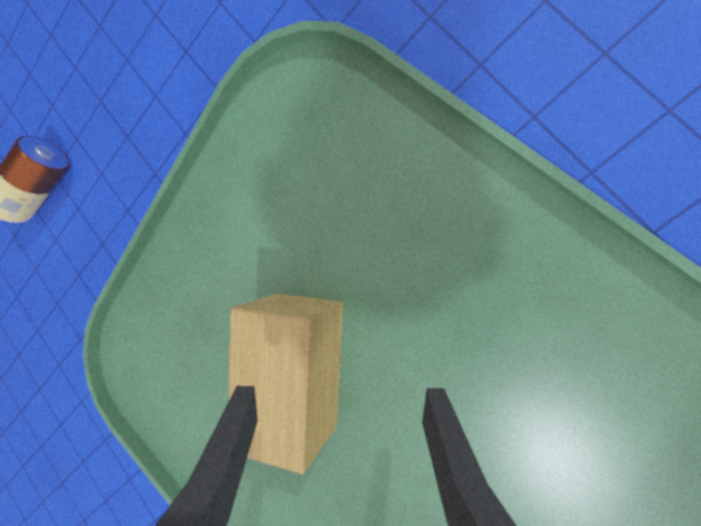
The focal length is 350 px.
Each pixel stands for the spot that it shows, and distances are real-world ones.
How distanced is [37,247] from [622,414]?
0.34m

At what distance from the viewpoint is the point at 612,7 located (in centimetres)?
12.4

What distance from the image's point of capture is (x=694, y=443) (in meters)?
0.12

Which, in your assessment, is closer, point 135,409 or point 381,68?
point 381,68

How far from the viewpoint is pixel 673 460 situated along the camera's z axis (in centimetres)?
12.5

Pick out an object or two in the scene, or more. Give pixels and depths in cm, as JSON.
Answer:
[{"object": "block", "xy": [288, 374], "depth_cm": 13.1}, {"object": "battery", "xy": [29, 176], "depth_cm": 20.1}, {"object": "tray", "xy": [422, 295], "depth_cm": 15.0}]

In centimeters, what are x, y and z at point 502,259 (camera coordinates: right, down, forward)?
(6.1, -0.2, 13.9)

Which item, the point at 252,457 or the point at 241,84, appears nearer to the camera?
the point at 252,457

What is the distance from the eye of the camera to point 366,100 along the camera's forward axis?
0.499 ft

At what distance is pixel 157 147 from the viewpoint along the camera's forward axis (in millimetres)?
195

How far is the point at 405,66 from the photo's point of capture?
138 mm

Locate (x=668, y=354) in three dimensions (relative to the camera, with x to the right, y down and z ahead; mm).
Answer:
(113, 32, 124)

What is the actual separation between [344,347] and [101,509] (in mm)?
216

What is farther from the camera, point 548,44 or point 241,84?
point 241,84

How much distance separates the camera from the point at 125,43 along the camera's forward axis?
0.20 m

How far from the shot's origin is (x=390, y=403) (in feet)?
0.52

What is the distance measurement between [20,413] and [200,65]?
27.7 cm

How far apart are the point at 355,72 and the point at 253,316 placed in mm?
113
